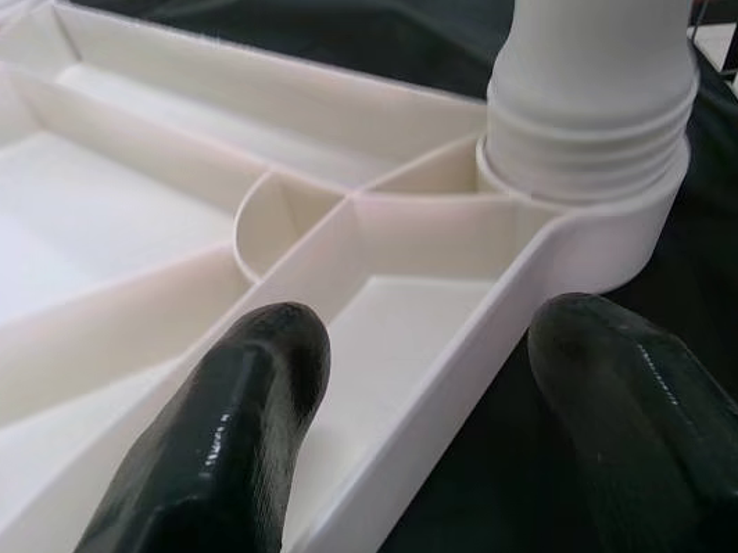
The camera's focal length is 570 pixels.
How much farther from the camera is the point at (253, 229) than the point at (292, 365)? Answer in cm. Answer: The point at (253, 229) is farther by 9.4 centimeters.
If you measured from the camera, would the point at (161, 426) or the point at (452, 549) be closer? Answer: Pretty sure it's the point at (161, 426).
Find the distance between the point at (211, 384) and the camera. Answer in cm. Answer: It's roughly 6.8 centimeters from the lens.
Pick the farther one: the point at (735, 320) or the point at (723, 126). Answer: The point at (723, 126).
